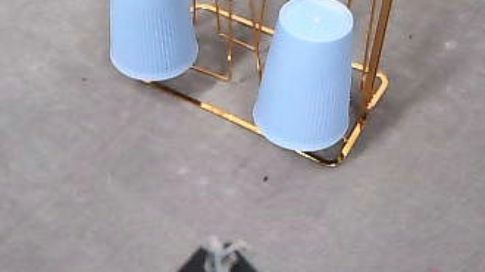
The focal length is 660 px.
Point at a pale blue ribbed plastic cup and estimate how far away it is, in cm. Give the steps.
Position in the image: (155, 47)
Edge pixels: (110, 8), (188, 8)
Size in the image = 188 - 110 = 78 px
Actual size ≈ 6.4 cm
Depth = focal length × actual size / size in the image = 660 × 6.4 / 78 = 54.2 cm
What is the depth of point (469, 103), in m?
0.626
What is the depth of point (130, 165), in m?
0.588
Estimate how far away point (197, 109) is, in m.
0.628
